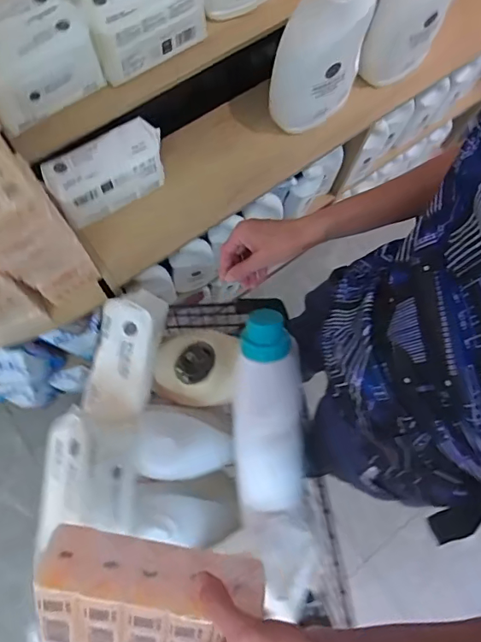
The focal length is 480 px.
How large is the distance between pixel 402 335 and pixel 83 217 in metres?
0.574

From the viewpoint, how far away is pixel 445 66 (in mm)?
982

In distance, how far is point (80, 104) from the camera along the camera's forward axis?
730 mm

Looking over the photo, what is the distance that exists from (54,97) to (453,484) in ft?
2.387

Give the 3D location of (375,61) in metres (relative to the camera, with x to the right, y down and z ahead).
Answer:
(0.259, -0.498, 0.873)

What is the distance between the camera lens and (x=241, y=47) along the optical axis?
802 millimetres

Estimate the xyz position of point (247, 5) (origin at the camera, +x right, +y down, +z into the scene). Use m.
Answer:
(0.012, -0.555, 0.789)

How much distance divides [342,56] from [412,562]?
1344 mm

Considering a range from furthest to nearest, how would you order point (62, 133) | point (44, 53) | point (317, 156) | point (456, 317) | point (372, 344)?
point (317, 156) → point (62, 133) → point (44, 53) → point (372, 344) → point (456, 317)

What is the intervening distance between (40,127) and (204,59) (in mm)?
296

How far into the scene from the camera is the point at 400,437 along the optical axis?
0.506 metres

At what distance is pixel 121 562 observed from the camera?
39.3 centimetres

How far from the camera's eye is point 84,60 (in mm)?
662

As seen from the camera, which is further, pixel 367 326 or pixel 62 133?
pixel 62 133

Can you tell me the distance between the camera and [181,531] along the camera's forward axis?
0.703 meters

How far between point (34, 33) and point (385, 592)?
154.8 cm

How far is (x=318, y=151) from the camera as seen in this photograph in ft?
2.946

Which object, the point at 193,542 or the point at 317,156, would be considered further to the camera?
the point at 317,156

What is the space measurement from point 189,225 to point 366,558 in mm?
1120

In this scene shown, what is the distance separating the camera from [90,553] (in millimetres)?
394

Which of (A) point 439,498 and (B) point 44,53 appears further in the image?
(B) point 44,53

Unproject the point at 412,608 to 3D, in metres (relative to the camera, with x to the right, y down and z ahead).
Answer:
(0.467, 0.772, 1.388)

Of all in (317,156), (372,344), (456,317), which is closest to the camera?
(456,317)
